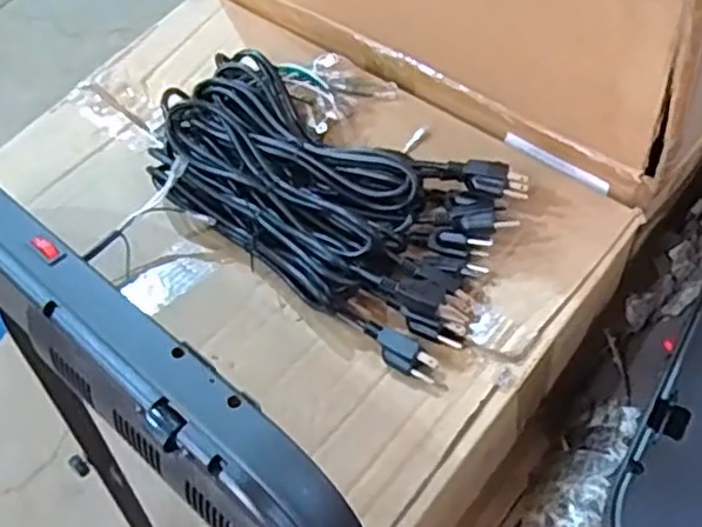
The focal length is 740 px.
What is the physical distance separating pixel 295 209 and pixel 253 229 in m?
0.039

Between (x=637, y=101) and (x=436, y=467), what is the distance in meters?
0.293

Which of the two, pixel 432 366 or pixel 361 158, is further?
pixel 361 158

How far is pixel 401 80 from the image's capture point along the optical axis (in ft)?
2.325

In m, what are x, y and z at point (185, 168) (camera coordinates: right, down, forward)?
(-0.142, -0.081, 0.636)

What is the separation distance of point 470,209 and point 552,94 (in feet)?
0.356

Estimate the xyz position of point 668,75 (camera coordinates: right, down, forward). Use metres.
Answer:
(0.209, -0.124, 0.490)

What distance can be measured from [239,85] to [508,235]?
0.277 meters

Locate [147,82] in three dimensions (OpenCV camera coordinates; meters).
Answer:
(-0.209, -0.186, 0.763)

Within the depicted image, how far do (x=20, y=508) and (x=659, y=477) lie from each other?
4.587 feet

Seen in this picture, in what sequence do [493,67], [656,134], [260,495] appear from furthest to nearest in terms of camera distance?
[493,67], [656,134], [260,495]

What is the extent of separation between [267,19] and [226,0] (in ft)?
0.204

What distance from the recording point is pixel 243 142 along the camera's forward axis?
0.638 metres

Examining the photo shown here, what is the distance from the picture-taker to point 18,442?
1.567m

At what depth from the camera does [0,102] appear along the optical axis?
2.078 m

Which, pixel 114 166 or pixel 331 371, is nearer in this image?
pixel 331 371

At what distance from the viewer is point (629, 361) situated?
1.997ft

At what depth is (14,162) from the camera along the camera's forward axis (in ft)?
2.426

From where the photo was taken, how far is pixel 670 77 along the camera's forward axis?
490mm

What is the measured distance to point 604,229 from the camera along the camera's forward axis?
0.592m

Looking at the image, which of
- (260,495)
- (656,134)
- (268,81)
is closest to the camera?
(260,495)

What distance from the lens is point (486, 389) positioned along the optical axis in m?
0.543

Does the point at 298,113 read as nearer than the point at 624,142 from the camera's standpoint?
No
